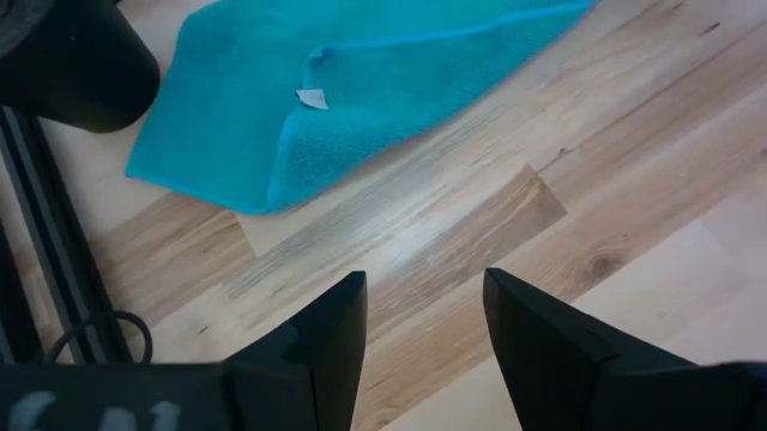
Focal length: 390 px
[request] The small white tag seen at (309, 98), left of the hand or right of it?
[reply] Left, no doubt.
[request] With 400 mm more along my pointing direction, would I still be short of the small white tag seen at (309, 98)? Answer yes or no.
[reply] no
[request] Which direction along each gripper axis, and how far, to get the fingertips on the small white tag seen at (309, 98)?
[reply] You'd move 64 mm left, 42 mm up and 184 mm forward.
